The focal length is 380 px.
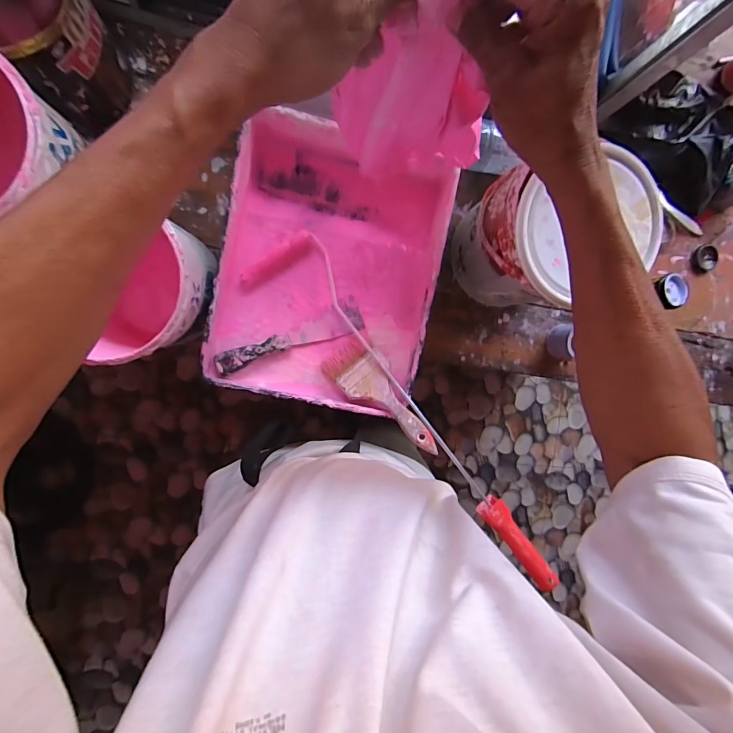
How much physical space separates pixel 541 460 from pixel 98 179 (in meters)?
1.601

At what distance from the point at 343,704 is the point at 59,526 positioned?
1547mm

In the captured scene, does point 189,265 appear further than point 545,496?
No

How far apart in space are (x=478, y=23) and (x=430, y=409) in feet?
4.191

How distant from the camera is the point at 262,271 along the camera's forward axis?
0.506 m

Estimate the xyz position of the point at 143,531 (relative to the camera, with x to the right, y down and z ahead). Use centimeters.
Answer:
(-76.6, 56.5, 129.4)

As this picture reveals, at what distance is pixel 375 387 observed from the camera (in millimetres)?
516

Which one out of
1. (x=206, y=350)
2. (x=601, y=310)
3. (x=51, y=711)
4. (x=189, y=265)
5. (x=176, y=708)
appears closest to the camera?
(x=51, y=711)

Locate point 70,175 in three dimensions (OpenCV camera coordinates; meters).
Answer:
(-0.122, -0.079, 0.157)

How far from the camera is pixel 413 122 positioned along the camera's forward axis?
12.69 inches

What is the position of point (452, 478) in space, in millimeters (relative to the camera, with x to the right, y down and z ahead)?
(322, 419, 1433)

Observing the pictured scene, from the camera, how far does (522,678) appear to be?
0.660ft

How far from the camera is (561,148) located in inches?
9.04

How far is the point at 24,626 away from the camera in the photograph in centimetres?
14.0

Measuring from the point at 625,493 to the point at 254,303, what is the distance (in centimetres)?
45.3

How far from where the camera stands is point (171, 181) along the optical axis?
7.05 inches

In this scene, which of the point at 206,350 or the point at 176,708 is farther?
the point at 206,350

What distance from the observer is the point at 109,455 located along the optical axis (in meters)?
1.265

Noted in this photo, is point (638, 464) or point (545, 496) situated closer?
point (638, 464)

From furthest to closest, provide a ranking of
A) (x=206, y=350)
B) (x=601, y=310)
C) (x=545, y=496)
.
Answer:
(x=545, y=496), (x=206, y=350), (x=601, y=310)

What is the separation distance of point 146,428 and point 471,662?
1.327m

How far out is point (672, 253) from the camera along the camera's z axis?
2.234 ft

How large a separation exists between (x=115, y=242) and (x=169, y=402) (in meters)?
1.245
